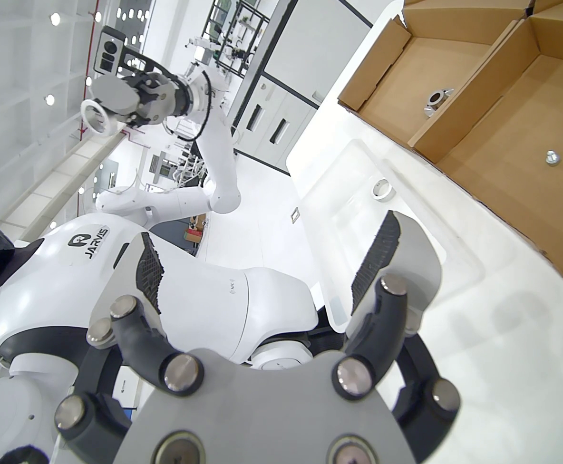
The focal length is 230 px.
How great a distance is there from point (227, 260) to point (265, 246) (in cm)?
114.2

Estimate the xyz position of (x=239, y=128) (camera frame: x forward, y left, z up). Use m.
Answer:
(0.992, 0.202, 0.464)

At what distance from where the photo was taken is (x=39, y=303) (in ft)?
1.01

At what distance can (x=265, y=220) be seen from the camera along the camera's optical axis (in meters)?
2.94

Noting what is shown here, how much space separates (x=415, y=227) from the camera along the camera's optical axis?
8.9cm

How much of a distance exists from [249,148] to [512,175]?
3.192 feet

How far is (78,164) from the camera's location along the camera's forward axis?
4.56 m

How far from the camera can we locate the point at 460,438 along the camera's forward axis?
0.854 feet

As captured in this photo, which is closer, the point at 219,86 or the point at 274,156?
the point at 219,86

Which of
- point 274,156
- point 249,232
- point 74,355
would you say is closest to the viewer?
point 74,355

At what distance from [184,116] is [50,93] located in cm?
596.2

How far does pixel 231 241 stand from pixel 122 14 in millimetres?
5413

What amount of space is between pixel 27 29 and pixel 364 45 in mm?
5426

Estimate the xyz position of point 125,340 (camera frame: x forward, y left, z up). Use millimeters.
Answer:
(63, 45, -31)

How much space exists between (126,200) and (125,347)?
1.809 feet

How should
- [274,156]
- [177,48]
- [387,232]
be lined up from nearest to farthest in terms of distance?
[387,232] → [274,156] → [177,48]

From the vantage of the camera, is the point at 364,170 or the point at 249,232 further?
the point at 249,232

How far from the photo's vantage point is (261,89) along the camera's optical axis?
0.90 metres

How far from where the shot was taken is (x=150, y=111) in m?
0.33

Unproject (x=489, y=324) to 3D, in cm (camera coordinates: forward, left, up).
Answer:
(27.0, -24.6, -11.1)

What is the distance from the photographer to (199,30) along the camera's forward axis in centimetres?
466.1

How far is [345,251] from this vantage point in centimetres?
51.1

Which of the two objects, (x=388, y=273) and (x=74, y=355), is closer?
(x=388, y=273)
